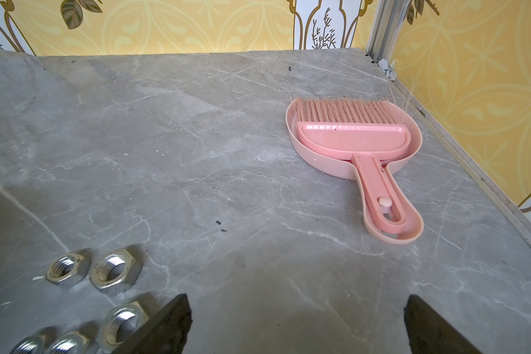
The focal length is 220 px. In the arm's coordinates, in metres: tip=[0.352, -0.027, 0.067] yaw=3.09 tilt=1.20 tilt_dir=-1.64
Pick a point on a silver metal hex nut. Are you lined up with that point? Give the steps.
Silver metal hex nut: at (31, 350)
Where the gripper would land if it went straight down: (288, 334)
Gap right in the image ≈ -0.145 m
Gap up in the image ≈ -0.010 m
Image right, in the arm's axes = (cos(yaw), sin(yaw)) = (cos(3.09), sin(3.09)) = (-0.999, 0.052)
Image up, in the arm's axes = (-sin(yaw), cos(yaw)) = (-0.052, -0.999)
Move = gap right × image right + gap up × image up = -0.145 × (-0.999, 0.052) + (-0.010) × (-0.052, -0.999) = (0.145, 0.002) m
Goal = tip + move = (0.352, -0.027) + (0.145, 0.002) = (0.497, -0.025) m
Length of the move = √(0.145² + 0.002²) = 0.145 m
Lined up (within 0.02 m)? 0.145 ≥ 0.02, so no
